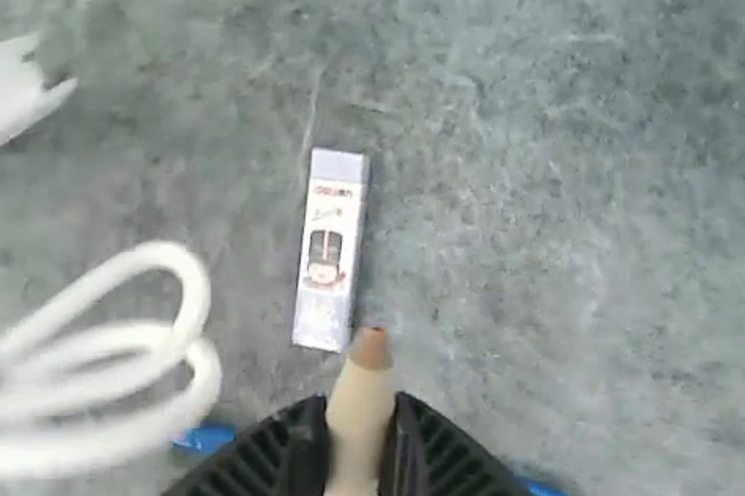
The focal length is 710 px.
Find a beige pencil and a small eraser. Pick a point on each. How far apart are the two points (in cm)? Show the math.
Beige pencil: pixel (361, 403), depth ≈ 12.7 cm
Small eraser: pixel (340, 175), depth ≈ 21.2 cm
Gap across the image ≈ 5.7 cm
Depth gap = 21.2 − 12.7 = 8.5 cm
Straight-line distance = √(gap across the image² + depth gap²) = √(5.7² + 8.5²) = 10.2 cm
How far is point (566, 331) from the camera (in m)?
0.228
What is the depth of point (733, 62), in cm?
21.1
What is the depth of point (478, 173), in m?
0.222
